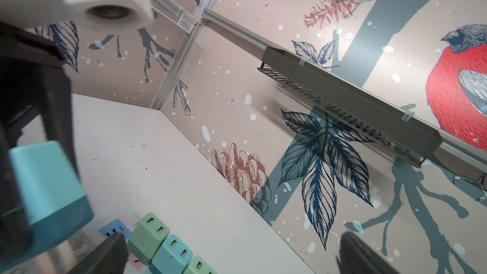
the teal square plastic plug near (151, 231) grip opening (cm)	4
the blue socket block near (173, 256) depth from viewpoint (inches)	10
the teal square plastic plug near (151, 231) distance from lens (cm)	28
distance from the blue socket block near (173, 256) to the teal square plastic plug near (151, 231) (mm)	41
